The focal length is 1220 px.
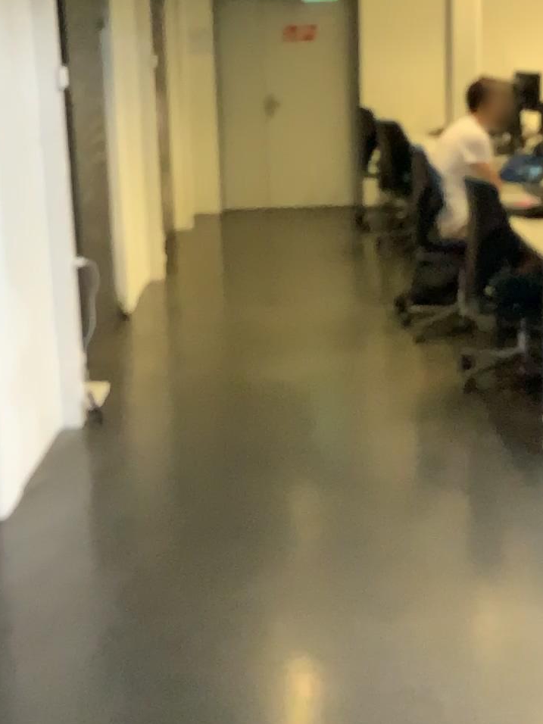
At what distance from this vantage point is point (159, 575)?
3727mm

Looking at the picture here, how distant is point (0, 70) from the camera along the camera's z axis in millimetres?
4136

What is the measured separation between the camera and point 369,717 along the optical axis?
116 inches

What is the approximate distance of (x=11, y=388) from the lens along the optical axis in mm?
4424

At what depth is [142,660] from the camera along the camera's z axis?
3237 mm

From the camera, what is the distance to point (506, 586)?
357cm

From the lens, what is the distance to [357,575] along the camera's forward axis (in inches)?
145

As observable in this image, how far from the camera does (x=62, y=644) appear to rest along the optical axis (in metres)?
3.34

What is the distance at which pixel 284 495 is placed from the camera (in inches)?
170
